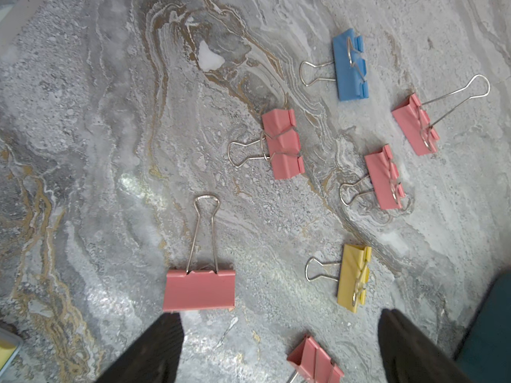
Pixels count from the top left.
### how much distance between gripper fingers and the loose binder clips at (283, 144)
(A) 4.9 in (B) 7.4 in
A

